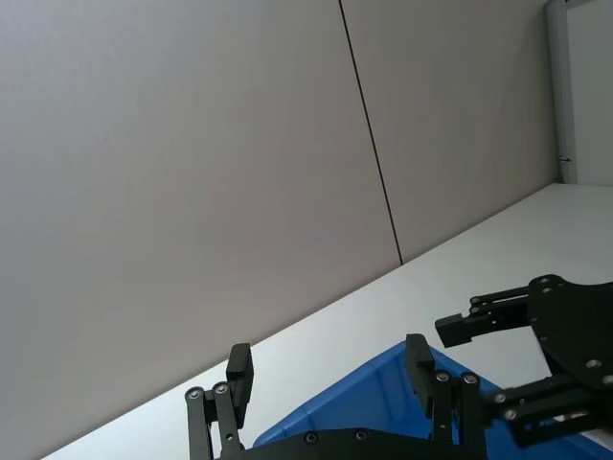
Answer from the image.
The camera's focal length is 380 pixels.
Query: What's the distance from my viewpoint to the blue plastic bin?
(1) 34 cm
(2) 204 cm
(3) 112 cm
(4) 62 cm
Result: 1
